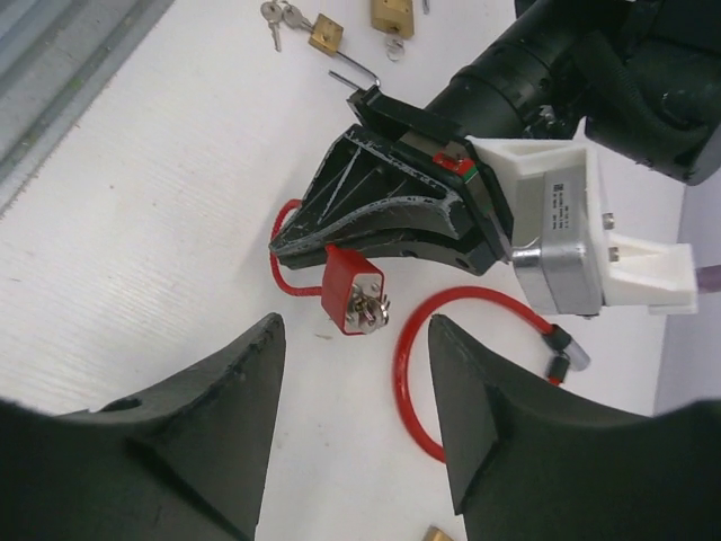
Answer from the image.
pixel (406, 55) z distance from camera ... 45 cm
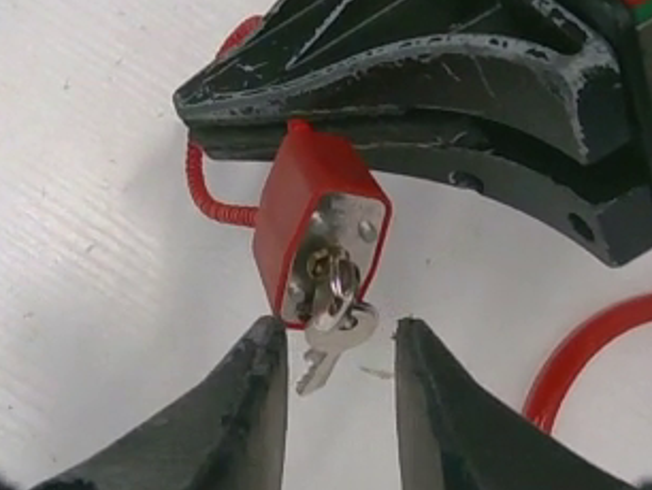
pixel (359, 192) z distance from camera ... 16 cm
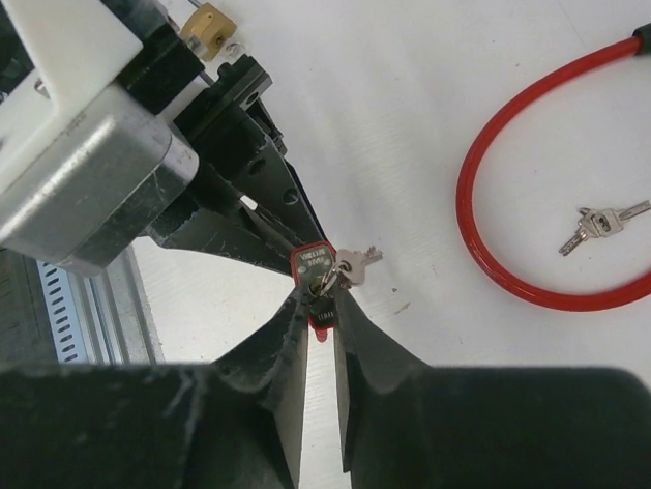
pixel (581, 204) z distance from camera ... 31 cm
